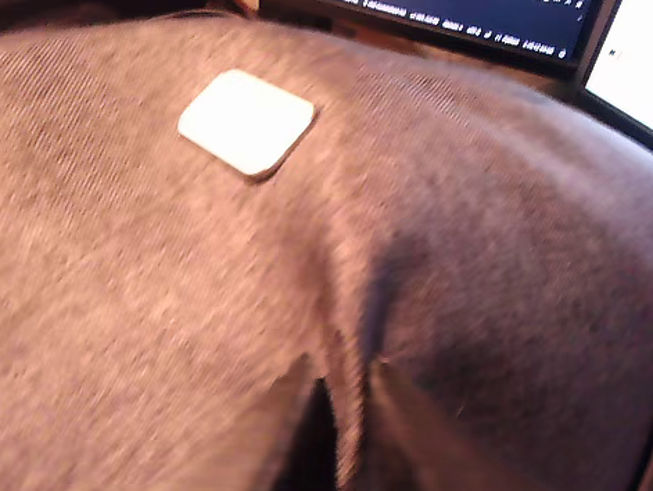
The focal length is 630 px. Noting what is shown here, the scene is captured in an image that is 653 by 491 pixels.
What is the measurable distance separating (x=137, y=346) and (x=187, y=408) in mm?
21

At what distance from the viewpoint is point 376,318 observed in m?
0.13

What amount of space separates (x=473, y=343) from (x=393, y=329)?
0.02 m

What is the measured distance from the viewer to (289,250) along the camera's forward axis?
150 mm

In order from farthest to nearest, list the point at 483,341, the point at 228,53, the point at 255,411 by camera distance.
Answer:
the point at 228,53
the point at 483,341
the point at 255,411

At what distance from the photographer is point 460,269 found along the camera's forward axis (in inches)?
5.71

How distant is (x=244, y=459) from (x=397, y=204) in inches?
3.05

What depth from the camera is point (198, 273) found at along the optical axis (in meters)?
0.15

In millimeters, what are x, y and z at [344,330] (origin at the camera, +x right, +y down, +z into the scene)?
(4, 17, 128)

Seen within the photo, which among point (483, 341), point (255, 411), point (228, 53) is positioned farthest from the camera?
point (228, 53)

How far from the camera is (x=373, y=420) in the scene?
11.0 centimetres

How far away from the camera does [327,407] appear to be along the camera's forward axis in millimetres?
113

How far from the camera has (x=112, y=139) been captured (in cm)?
18.5

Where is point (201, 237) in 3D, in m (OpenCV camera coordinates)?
(-0.032, -0.002, 0.161)

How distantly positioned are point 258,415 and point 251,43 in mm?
136

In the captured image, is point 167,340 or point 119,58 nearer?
point 167,340

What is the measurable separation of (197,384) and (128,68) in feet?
0.36

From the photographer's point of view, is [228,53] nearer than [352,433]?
No

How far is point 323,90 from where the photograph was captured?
6.98 inches

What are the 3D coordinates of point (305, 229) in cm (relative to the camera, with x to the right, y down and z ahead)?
(-0.5, -0.4, 15.0)

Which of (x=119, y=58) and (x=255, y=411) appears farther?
(x=119, y=58)

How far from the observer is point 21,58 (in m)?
0.20
